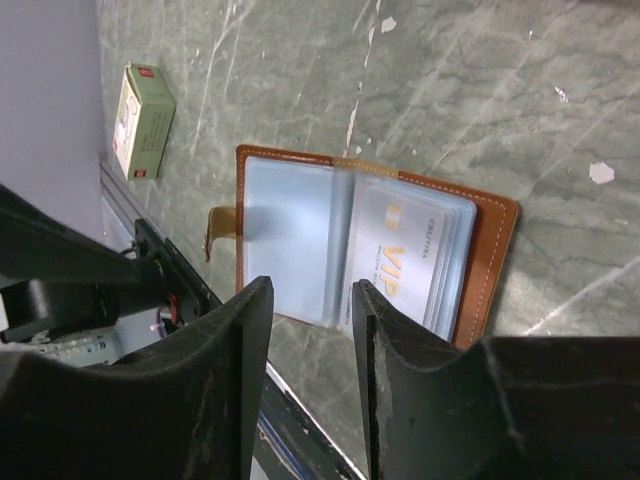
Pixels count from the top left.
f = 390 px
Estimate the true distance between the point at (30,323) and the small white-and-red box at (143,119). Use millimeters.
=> around 210 mm
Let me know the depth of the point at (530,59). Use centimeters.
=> around 13.9 cm
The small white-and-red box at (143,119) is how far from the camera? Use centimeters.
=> around 37.1 cm
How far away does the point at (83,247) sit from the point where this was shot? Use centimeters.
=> around 17.0 cm
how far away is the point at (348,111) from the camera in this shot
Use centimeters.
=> around 21.0 cm
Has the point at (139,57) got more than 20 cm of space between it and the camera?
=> yes
